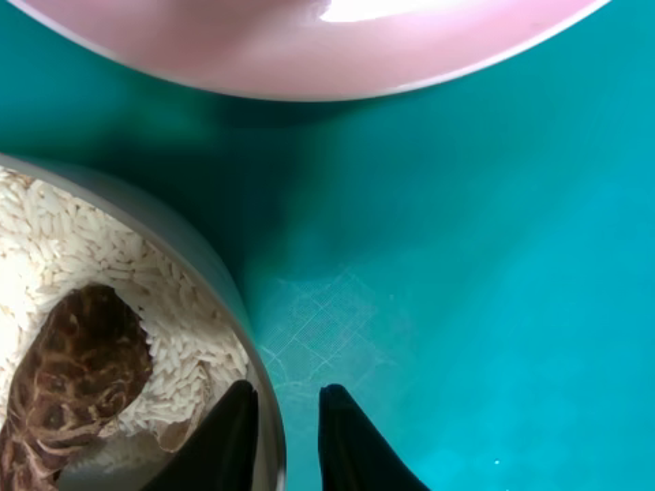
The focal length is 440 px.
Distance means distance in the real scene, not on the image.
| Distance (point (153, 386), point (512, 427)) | 4 in. |
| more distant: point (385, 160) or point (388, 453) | Point (385, 160). |
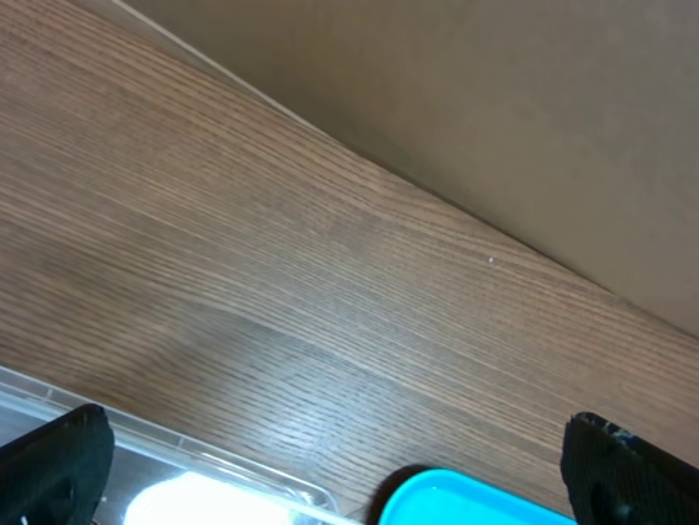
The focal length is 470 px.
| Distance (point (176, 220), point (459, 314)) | 9 in. |
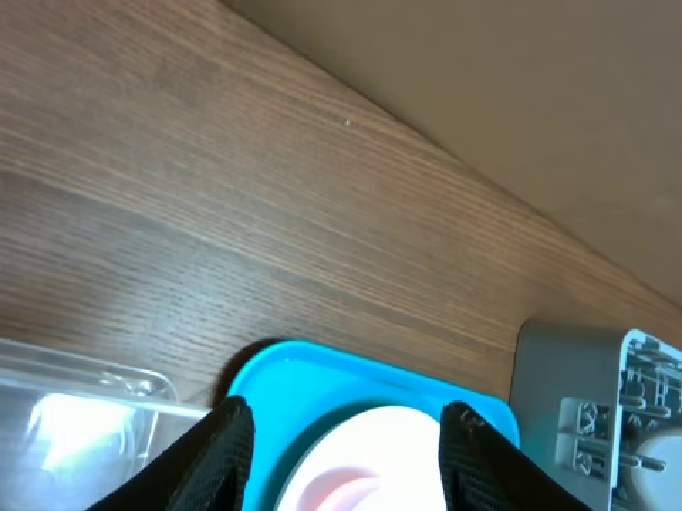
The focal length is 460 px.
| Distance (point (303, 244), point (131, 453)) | 7 in. |
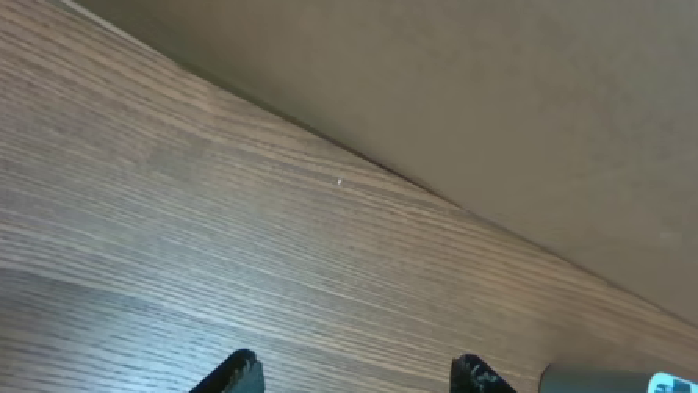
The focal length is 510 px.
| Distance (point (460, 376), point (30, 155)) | 12 in. |
